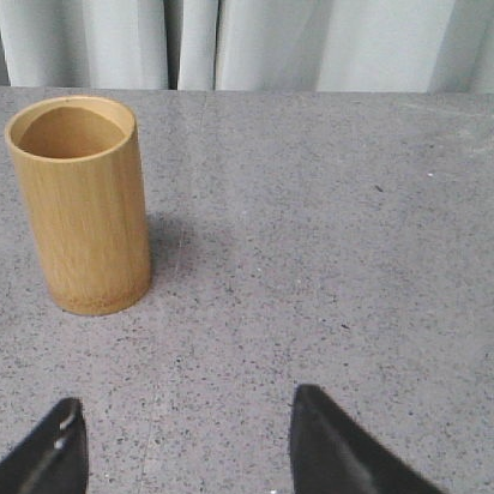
Operator: How far is the yellow-brown bamboo holder at pixel (x=73, y=144) from me, looking through this camera (centimetres)? Just the number.
Robot: 40.2
Operator: Jaw opening for the yellow-brown bamboo holder at pixel (x=73, y=144) (centimetres)? Just the number.
Robot: 7.5
Operator: What is the maximum extent of the yellow-brown bamboo holder at pixel (x=73, y=144) (centimetres)? Just the number.
Robot: 14.6
